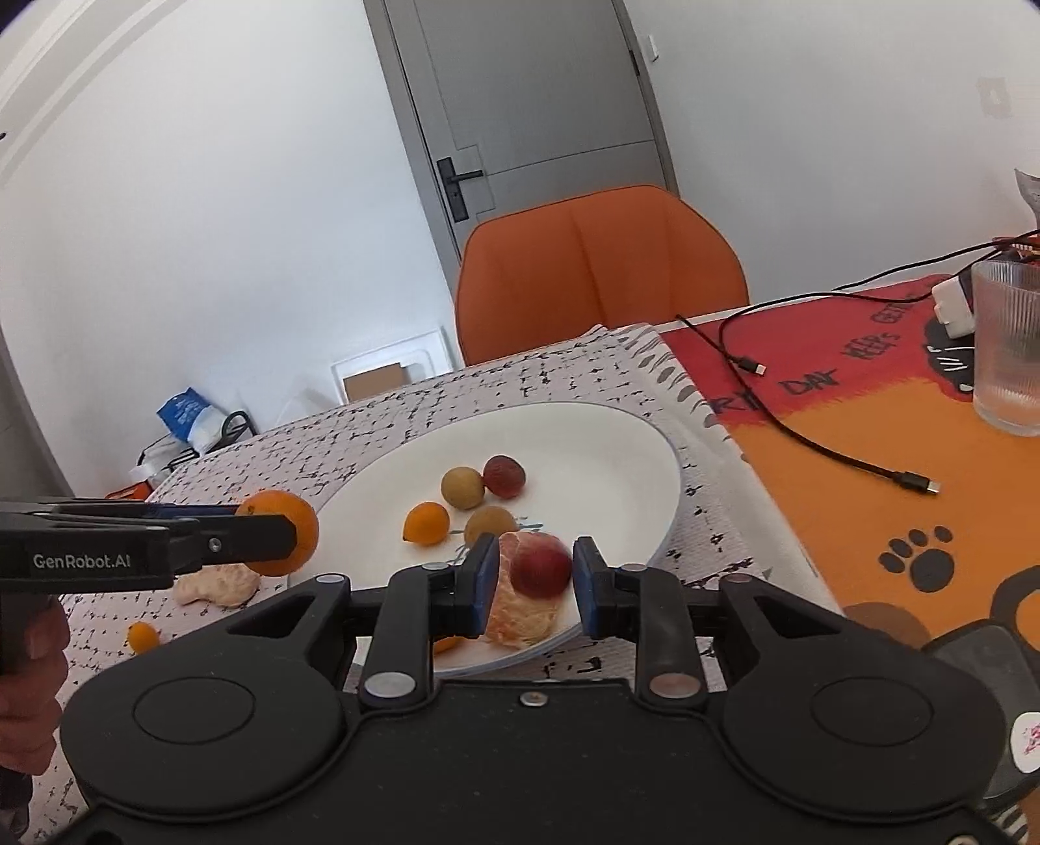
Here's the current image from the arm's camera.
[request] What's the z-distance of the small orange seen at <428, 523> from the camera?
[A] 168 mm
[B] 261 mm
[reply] B
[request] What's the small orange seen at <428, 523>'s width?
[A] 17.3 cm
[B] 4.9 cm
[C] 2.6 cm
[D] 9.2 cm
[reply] C
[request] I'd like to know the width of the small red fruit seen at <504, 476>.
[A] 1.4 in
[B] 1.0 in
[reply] B
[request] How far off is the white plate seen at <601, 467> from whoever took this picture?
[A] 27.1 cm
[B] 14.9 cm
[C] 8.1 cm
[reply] A
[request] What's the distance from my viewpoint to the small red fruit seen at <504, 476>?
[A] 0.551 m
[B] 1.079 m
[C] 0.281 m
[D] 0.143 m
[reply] C
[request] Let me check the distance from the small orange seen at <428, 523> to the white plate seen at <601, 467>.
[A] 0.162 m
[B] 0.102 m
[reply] B
